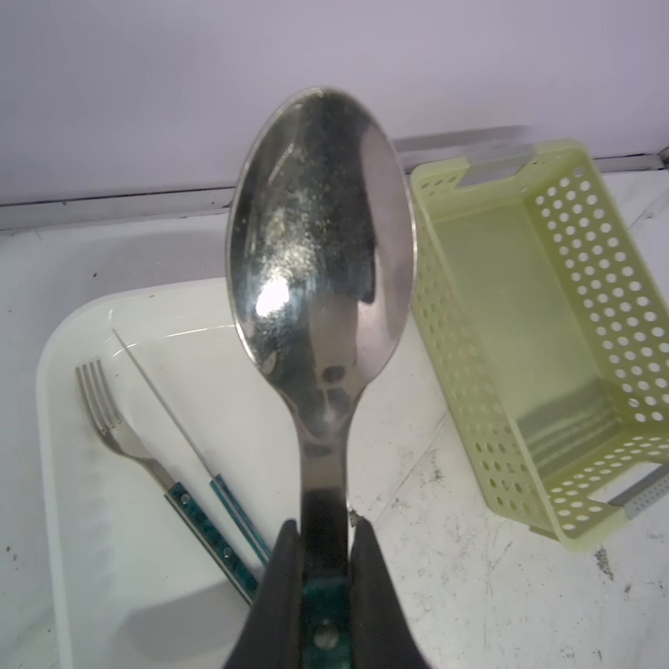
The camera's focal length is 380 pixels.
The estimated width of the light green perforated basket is 219 millimeters.
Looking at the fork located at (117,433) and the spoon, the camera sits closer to the spoon.
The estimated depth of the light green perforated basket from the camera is 399 millimeters.
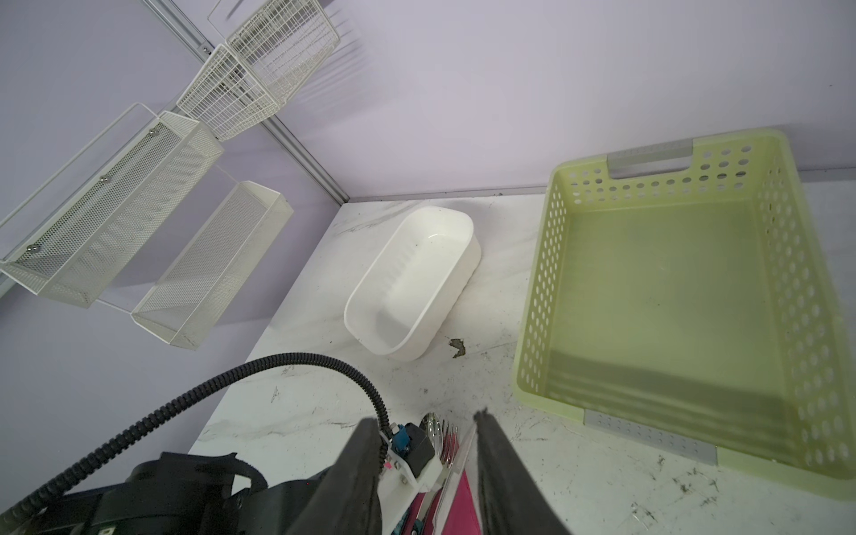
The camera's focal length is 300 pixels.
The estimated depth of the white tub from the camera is 540 millimeters.
